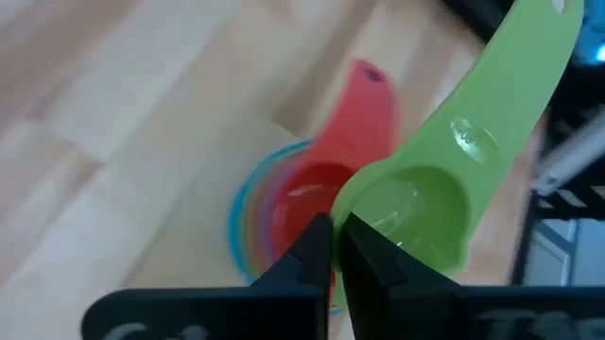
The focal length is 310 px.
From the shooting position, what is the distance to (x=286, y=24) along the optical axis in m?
0.23

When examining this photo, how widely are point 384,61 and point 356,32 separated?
0.111 feet

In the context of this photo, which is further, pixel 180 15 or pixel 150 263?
pixel 180 15

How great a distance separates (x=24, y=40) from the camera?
16.0 cm

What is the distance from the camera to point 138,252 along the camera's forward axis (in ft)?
0.54

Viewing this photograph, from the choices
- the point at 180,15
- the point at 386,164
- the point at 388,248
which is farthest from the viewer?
the point at 180,15

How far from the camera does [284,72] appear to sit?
221mm

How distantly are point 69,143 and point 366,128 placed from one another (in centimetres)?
15.7

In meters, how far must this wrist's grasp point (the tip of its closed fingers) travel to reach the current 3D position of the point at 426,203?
0.04

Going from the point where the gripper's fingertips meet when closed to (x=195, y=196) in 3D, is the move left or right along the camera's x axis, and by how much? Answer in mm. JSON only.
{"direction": "left", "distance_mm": 75}

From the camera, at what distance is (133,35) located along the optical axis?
0.18 m

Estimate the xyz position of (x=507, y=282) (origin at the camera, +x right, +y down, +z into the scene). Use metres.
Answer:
(0.185, 0.101, 0.277)

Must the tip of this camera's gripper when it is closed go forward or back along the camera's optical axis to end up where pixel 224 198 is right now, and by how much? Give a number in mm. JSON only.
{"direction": "forward", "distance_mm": 79}

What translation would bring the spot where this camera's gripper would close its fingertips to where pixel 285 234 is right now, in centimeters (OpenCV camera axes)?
(-1.8, 0.6, 1.7)

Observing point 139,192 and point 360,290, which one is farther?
point 139,192

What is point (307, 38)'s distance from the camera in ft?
0.77

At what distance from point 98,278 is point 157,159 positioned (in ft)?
0.23

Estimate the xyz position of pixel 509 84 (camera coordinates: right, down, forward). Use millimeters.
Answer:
(68, -30, 101)

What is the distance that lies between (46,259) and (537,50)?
226 mm

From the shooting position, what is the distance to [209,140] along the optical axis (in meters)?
0.19

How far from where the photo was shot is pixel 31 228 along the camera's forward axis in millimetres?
148

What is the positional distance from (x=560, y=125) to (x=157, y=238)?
41.3 cm

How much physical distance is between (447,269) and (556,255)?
29.5cm

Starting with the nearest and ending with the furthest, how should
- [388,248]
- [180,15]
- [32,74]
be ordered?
[388,248], [32,74], [180,15]

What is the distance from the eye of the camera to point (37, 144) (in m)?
0.15

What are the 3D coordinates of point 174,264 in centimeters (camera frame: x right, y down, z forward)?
(-7.3, 5.1, 17.0)

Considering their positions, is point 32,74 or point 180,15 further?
point 180,15
